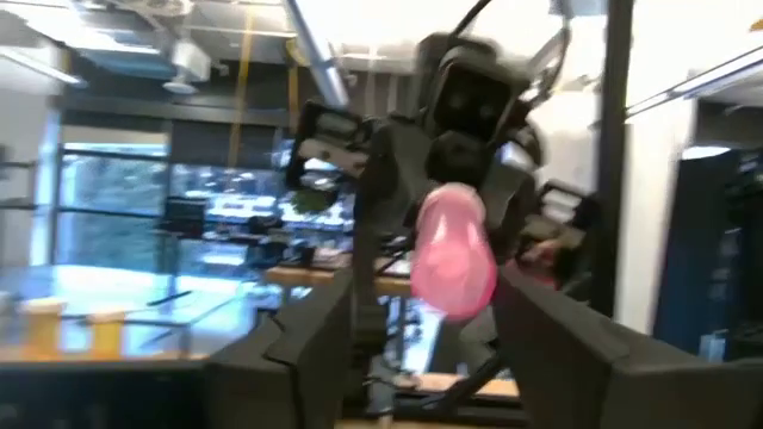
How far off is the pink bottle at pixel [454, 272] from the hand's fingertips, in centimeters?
1.1 centimeters
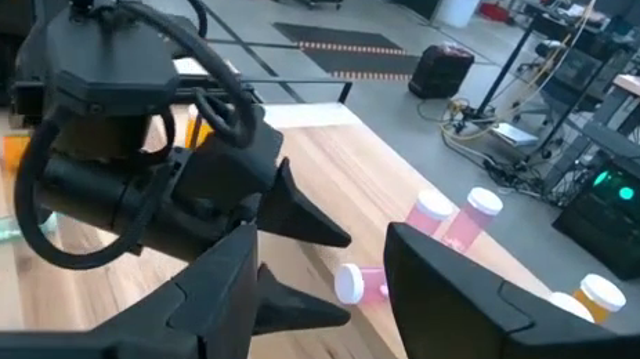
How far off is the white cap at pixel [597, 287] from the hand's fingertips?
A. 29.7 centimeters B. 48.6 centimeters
A
